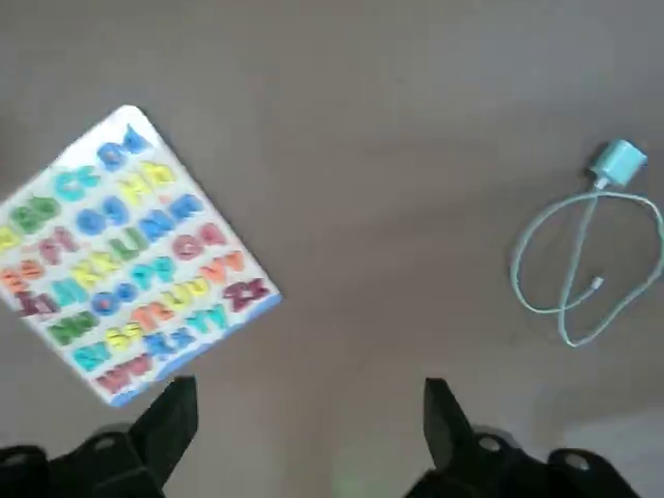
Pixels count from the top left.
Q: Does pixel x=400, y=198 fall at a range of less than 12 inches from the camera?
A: no
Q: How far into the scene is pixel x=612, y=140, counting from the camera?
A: 20.1 inches, roughly.
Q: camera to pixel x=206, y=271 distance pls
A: Approximately 20.5 inches.
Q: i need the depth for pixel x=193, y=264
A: 20.4 inches from the camera.
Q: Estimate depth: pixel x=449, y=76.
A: About 18.7 inches.
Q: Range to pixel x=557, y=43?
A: About 18.6 inches from the camera.
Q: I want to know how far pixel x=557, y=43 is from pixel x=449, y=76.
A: About 5.3 inches.
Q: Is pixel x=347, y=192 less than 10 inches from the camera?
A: no
